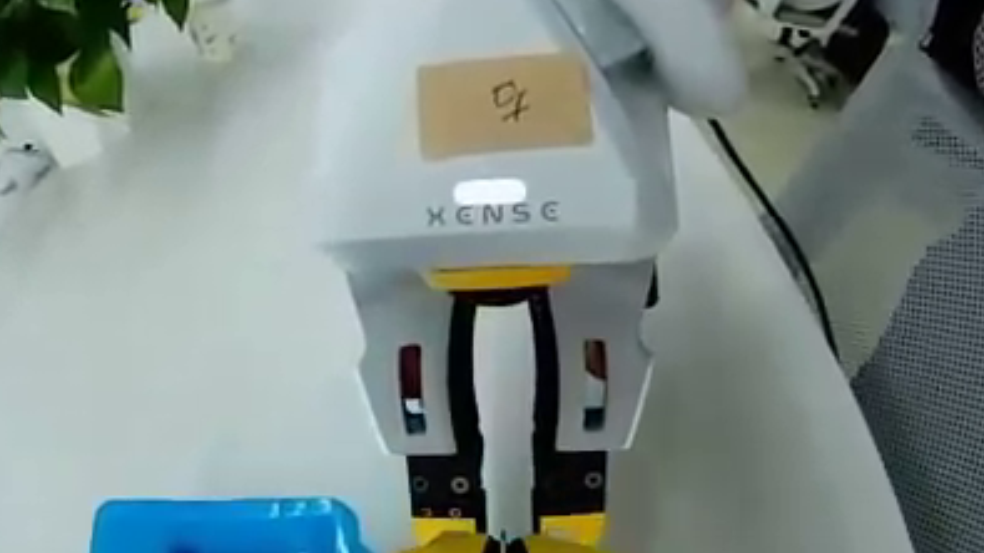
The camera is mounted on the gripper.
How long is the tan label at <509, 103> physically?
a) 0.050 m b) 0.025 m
b)
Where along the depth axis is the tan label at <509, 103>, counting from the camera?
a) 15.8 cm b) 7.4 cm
b)
